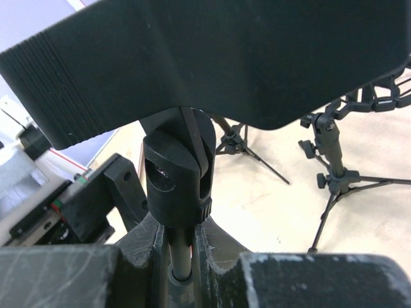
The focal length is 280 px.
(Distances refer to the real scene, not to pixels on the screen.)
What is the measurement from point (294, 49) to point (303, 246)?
417mm

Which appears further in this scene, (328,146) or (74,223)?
(328,146)

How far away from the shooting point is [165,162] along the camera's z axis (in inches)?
3.22

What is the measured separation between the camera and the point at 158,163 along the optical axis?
0.083m

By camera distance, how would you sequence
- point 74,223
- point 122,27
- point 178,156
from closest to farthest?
point 122,27
point 178,156
point 74,223

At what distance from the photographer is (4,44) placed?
59.5 centimetres

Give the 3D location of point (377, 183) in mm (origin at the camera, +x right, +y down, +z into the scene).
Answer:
(228, 40, 386)

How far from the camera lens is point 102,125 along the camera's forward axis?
0.245 feet

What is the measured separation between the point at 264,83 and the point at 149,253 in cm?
5.3

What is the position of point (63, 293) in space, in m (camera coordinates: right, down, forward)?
(-0.015, 0.015, 0.029)

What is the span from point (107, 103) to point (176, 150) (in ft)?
0.080

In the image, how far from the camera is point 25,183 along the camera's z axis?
15.2 cm

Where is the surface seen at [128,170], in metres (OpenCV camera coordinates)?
(-0.058, 0.012, 0.206)

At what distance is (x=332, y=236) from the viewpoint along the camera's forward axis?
408mm

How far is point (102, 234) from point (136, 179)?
0.072m

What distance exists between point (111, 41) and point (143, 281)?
53 millimetres

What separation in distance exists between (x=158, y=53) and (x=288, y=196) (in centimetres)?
43.8

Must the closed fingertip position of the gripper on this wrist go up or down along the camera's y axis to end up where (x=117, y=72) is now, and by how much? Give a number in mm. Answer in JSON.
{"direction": "up", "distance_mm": 48}

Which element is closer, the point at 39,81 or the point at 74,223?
the point at 39,81

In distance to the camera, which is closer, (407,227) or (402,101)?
(402,101)

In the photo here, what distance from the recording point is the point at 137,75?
6.9 centimetres

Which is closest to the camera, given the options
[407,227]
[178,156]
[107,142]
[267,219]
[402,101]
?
[178,156]

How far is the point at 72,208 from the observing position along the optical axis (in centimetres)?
18.5

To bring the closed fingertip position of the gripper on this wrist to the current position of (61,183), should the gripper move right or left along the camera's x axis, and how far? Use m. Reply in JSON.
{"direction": "left", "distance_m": 0.085}

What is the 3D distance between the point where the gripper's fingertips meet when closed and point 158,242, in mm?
61

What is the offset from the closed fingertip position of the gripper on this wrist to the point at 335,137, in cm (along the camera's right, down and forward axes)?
(14.7, -4.6, 15.3)

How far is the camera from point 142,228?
0.098m
